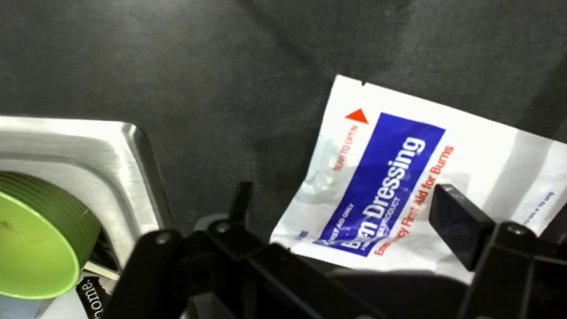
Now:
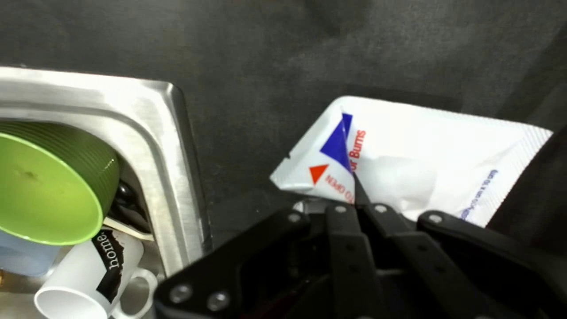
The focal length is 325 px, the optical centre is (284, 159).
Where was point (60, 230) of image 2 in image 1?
[36, 283]
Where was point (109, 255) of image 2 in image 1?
[93, 306]
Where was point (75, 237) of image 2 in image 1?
[54, 289]
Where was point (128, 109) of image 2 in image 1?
[86, 155]
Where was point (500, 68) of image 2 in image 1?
[504, 92]
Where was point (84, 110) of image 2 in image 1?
[39, 157]
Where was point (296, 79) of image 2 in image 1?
[271, 113]
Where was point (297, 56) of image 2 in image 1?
[270, 88]
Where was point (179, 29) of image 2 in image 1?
[136, 64]
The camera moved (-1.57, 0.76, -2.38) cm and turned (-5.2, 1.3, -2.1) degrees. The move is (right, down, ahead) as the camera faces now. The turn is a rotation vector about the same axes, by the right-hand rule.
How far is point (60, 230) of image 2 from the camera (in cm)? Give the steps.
Same point in image 1: (36, 283)
Lens distortion: small
With the camera's turn undone = (36, 283) rotated by (5.2, -1.3, 2.1) degrees = (28, 243)
Shift in x = 28 - 60 = -32 px
Pixels from centre = 28 - 284 = -256 px
Depth = (focal length · move right - pixels from centre · move ahead) / shift = (325 · (-1.57) - (-256) · (-2.38)) / (-32) = (-510.25 - 609.28) / (-32) = -1119.53 / (-32) = 35.0 cm
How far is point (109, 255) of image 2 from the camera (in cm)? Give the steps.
Same point in image 1: (93, 306)
Lens distortion: small
With the camera's turn undone = (93, 306) rotated by (5.2, -1.3, 2.1) degrees = (85, 267)
Shift in x = 85 - 109 = -24 px
Pixels from centre = 85 - 284 = -199 px
Depth = (focal length · move right - pixels from centre · move ahead) / shift = (325 · (-1.57) - (-199) · (-2.38)) / (-24) = (-510.25 - 473.62) / (-24) = -983.87 / (-24) = 41.0 cm
